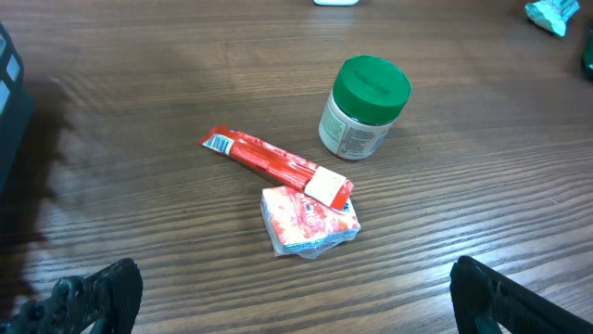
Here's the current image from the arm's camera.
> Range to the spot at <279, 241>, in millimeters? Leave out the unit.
229
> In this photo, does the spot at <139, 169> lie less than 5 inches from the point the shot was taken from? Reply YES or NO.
NO
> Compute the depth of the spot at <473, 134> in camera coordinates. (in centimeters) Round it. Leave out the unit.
37
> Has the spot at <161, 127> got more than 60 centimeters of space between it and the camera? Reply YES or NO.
NO
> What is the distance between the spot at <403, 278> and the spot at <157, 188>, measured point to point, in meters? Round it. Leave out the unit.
0.23
